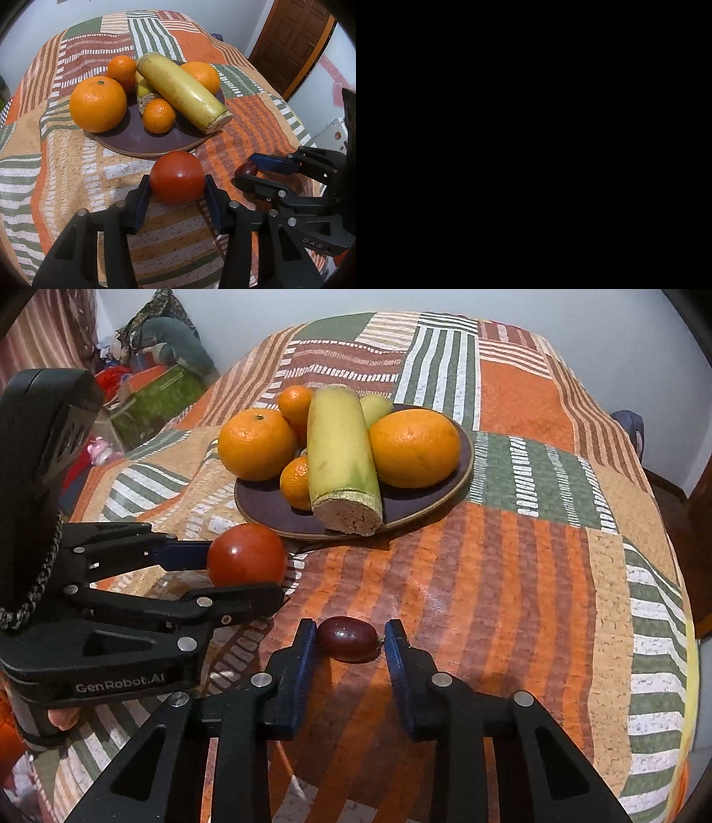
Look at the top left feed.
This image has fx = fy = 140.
From the camera, how far is the plate at (156, 153) (centimeters)? Roughly is fine. Tell me briefly.
The plate at (156, 153) appears at a camera distance of 13 cm.
From the camera, how far is the tomato at (177, 177) (centimeters)? Roughly is fine. Tell me briefly.
The tomato at (177, 177) appears at a camera distance of 9 cm.
From the camera, how far is the point at (242, 208) (centimeters)? Roughly is fine. Tell me briefly.
The point at (242, 208) appears at a camera distance of 7 cm.
From the camera, how far is the point at (131, 134) (centimeters)? Roughly is fine. Tell me briefly.
The point at (131, 134) appears at a camera distance of 15 cm.
From the camera, how far is the point at (142, 107) (centimeters)? Roughly is fine. Tell me briefly.
The point at (142, 107) appears at a camera distance of 15 cm.
